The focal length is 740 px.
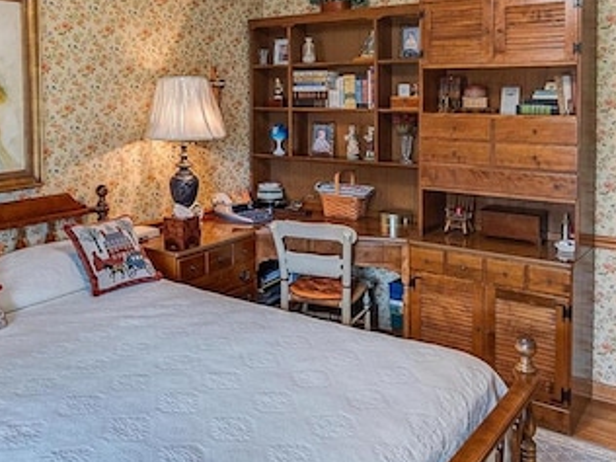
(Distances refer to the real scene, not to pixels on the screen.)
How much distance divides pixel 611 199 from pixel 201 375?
104 inches

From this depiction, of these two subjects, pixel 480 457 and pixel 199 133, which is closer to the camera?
pixel 480 457

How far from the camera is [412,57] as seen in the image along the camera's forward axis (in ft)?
14.5

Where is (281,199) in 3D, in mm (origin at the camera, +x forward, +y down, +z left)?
(5004, -205, 185)

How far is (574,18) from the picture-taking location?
3.71 metres

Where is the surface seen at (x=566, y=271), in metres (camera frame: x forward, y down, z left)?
(3.66, 0.20, -1.21)

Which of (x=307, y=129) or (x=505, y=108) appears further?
(x=307, y=129)

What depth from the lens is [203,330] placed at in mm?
2792

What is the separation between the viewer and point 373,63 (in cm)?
449

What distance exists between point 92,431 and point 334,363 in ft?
2.85

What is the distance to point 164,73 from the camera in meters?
4.37

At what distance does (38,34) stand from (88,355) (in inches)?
70.2

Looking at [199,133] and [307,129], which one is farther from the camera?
[307,129]

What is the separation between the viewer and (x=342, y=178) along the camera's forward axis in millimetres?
4906

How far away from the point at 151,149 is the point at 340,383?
7.97 ft

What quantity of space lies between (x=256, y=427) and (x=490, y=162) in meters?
2.42

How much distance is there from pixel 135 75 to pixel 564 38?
7.27 ft

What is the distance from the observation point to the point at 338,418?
207 cm

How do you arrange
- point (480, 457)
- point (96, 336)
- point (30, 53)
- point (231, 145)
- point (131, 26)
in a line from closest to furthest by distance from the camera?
point (480, 457) < point (96, 336) < point (30, 53) < point (131, 26) < point (231, 145)

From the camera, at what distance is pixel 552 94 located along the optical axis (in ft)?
12.8

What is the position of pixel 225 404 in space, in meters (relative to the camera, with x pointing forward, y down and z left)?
(2.13, 0.51, 0.24)

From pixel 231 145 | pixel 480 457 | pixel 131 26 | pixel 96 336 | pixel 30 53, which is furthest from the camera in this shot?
pixel 231 145

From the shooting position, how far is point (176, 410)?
2085 millimetres
